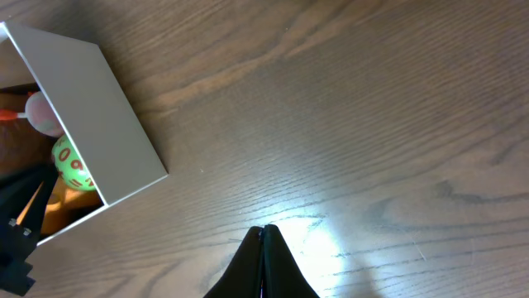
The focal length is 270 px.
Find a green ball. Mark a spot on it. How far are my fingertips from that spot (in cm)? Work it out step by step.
Where the fingertips would meet: at (261, 246), depth ≈ 9.5 cm
Green ball: at (76, 177), depth ≈ 26.0 cm
Forward = object depth - fingertip depth = 26.0 - 9.5 = 16.5 cm
Right of the fingertips ≈ -18.1 cm
Down from the fingertips ≈ -0.6 cm
Distance = √(forward² + right² + down²) = √(16.5² + (-18.1)² + (-0.6)²) = 24.5 cm
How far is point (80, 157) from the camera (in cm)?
23.9
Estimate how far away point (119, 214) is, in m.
0.363
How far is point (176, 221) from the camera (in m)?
0.346
